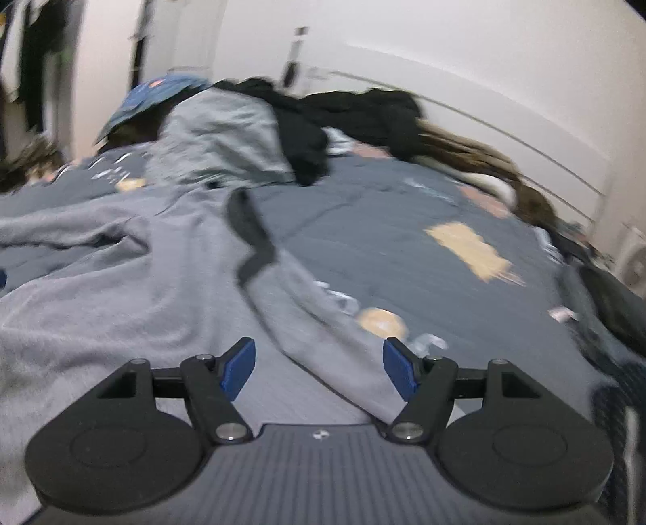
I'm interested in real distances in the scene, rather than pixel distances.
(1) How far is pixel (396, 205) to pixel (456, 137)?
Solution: Approximately 69.7 centimetres
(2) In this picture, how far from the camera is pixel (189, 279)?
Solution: Approximately 34.2 centimetres
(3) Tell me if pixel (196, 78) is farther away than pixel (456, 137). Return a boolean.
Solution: False
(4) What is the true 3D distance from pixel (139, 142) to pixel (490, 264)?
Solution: Approximately 115.0 centimetres
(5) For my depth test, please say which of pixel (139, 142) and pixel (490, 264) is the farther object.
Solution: Pixel (139, 142)
